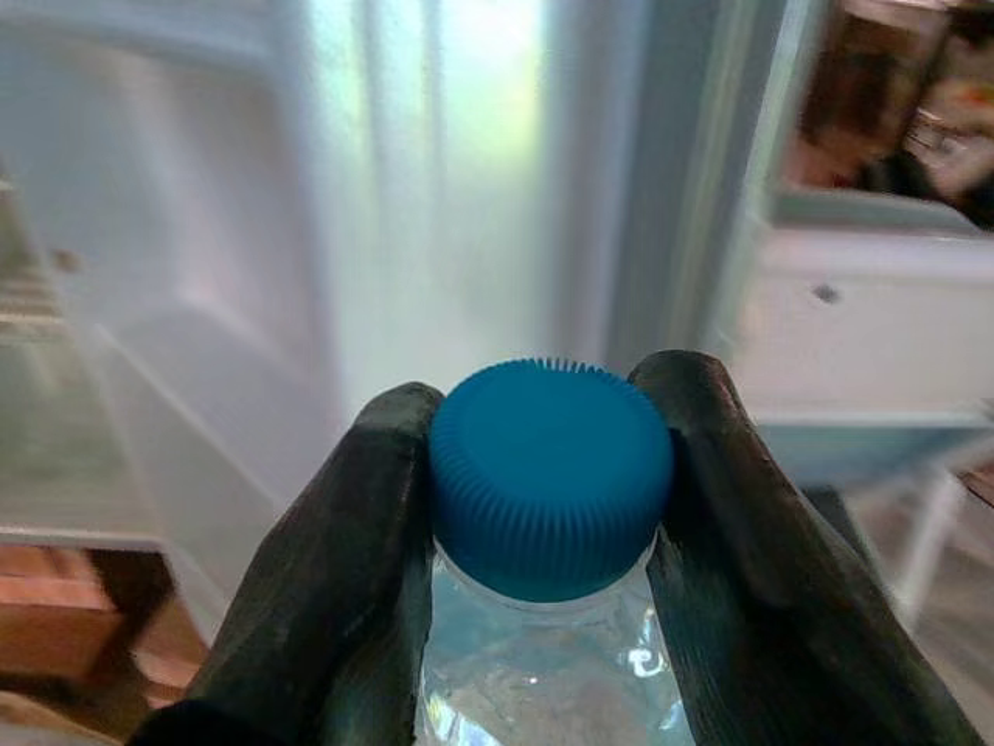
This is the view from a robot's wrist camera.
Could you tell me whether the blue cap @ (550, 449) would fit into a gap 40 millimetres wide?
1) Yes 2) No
1

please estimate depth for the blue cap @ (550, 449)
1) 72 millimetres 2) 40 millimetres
1

